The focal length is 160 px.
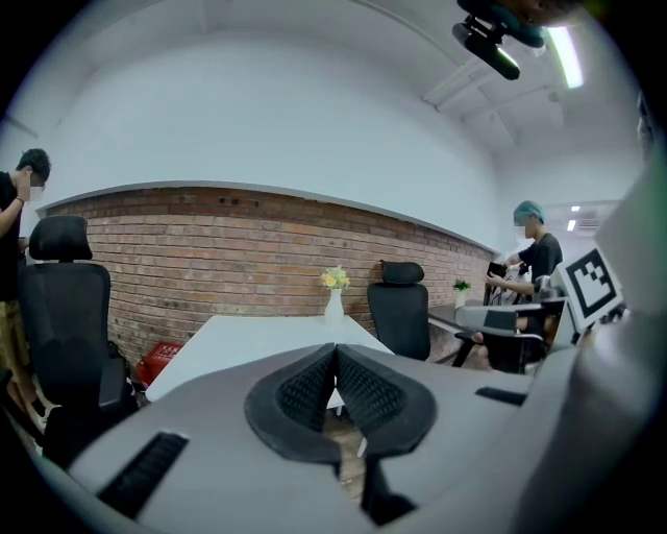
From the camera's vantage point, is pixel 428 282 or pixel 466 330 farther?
pixel 428 282

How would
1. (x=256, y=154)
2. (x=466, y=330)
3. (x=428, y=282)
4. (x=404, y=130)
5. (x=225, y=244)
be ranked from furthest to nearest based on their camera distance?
(x=428, y=282) → (x=404, y=130) → (x=466, y=330) → (x=225, y=244) → (x=256, y=154)

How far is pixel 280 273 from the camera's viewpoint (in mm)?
848

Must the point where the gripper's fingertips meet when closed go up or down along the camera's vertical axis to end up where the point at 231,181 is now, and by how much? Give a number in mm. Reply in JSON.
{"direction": "up", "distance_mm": 446}

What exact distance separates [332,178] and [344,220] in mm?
266

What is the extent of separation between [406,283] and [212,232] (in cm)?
120.1

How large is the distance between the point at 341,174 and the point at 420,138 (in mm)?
888

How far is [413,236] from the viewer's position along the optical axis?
3.779ft

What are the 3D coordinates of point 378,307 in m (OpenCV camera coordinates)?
(0.270, 0.240, 0.883)

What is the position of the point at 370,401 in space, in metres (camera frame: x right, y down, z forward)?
(0.020, 0.073, 0.068)

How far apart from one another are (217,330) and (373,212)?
112.1cm

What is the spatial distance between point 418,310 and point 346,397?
107.7cm

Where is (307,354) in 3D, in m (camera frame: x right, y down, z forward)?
(-0.016, 0.056, 0.091)

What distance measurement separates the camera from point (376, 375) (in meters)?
0.067

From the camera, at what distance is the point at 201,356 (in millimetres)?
402

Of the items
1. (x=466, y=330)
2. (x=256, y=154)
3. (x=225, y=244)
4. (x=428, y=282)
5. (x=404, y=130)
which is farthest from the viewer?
(x=428, y=282)

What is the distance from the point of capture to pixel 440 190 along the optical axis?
1.064 metres

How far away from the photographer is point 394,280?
3.061 ft

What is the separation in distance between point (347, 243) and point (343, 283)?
28.6cm

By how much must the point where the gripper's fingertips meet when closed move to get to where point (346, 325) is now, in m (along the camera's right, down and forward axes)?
(0.067, 0.272, 0.711)

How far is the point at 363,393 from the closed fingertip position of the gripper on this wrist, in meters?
0.042

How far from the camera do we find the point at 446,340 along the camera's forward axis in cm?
147.4

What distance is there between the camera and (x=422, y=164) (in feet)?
3.236

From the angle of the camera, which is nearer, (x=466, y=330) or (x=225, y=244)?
(x=225, y=244)

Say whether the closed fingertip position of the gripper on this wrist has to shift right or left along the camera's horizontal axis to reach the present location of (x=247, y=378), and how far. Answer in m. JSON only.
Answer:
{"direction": "left", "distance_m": 0.048}

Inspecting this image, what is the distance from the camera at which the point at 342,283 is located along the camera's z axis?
79.6cm

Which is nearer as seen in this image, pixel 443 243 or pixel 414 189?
pixel 414 189
